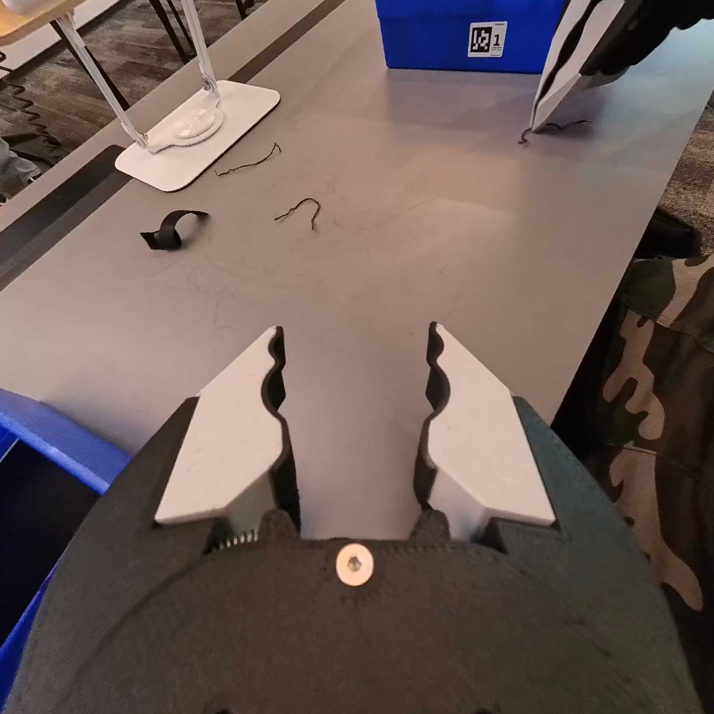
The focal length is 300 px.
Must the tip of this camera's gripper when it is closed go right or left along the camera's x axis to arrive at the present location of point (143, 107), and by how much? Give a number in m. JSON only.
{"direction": "left", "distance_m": 0.360}

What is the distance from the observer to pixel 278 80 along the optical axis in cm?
46.1

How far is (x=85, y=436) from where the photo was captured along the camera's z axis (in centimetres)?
22.2

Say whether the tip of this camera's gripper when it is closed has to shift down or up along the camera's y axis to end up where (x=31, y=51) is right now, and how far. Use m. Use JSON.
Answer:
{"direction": "up", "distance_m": 2.879}

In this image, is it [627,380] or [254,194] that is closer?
[627,380]

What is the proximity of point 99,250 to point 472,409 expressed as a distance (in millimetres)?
467

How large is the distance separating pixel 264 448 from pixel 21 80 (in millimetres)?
4914

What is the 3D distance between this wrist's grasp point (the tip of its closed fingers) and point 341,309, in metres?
0.117

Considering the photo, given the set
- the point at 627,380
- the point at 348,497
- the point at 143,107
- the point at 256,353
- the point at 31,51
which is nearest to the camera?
the point at 256,353

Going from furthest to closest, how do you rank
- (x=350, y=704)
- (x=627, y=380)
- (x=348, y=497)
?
(x=627, y=380) → (x=348, y=497) → (x=350, y=704)

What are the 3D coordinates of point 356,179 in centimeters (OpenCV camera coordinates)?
(-0.1, -19.7, 33.2)

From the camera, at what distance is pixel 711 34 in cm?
32.5

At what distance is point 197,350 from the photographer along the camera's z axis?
0.274 m

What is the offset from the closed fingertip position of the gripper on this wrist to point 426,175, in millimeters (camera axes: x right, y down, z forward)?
(73, -176, 164)

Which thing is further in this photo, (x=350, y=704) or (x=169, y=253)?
(x=169, y=253)

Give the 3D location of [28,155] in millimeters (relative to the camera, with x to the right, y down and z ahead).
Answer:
(-2032, -1244, 1851)

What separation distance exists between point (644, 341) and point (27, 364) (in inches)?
22.89

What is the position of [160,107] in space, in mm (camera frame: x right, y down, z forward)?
(-323, -411, 493)

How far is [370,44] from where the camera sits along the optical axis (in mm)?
455

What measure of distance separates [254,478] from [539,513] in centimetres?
6.0

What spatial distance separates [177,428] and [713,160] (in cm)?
187.1

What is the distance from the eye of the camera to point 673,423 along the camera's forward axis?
209 mm

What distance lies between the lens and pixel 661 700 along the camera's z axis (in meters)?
0.040

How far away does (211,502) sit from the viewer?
0.062 metres

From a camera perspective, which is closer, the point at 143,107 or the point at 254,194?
the point at 254,194

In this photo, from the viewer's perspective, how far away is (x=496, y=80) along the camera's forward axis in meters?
0.360

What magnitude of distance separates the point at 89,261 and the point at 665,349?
588mm
